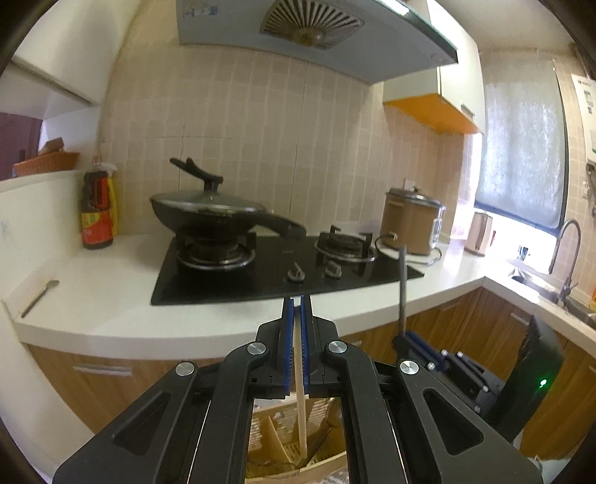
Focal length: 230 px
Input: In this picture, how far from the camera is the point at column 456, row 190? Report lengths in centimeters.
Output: 110 cm.
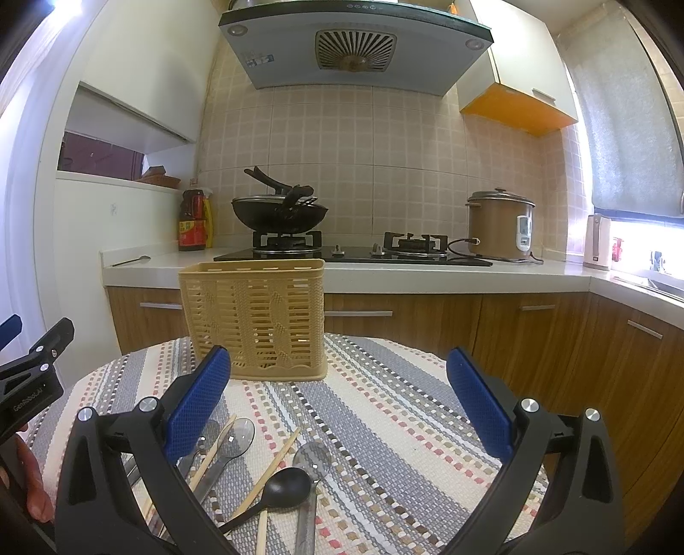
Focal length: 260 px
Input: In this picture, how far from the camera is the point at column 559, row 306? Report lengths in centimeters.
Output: 57 cm.
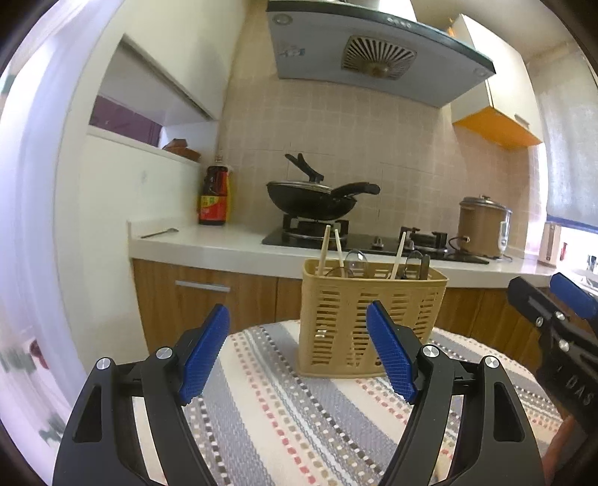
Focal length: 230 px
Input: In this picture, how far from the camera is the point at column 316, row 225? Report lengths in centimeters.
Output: 74 cm.
